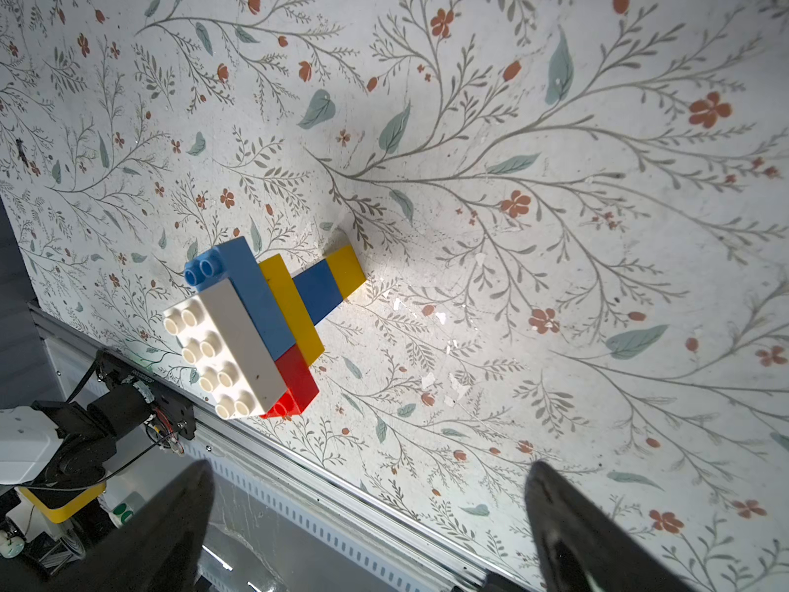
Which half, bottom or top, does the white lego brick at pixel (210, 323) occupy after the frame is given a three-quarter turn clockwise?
Bottom.
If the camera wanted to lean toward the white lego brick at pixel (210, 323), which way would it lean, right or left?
Left.
